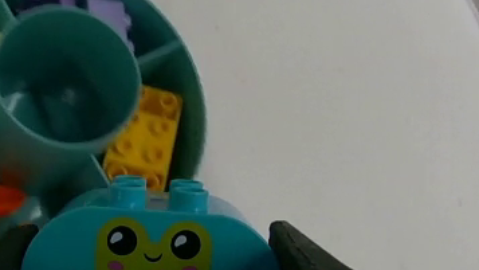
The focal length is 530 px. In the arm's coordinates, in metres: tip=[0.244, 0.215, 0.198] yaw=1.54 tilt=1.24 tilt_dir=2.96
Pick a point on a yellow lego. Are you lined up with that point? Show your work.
Yellow lego: pixel (142, 149)
Going straight down, the gripper lands at: (155, 236)
Offset right in the image ≈ 0.031 m, ignoring height (the point only appears left of the landing spot because of the viewpoint)
Offset up in the image ≈ 0.065 m
Image right, in the arm's axes = (cos(yaw), sin(yaw)) = (cos(1.54), sin(1.54)) = (0.031, 1.000)
Image up, in the arm's axes = (-sin(yaw), cos(yaw)) = (-1.000, 0.031)
Move = offset right × image right + offset up × image up = 0.031 × (0.031, 1.000) + 0.065 × (-1.000, 0.031) = (-0.064, 0.033) m
Target = tip + move = (0.244, 0.215) + (-0.064, 0.033) = (0.180, 0.248) m
Length of the move = √((-0.064)² + 0.033²) = 0.072 m
Lined up (within 0.02 m)? 0.072 ≥ 0.02, so no
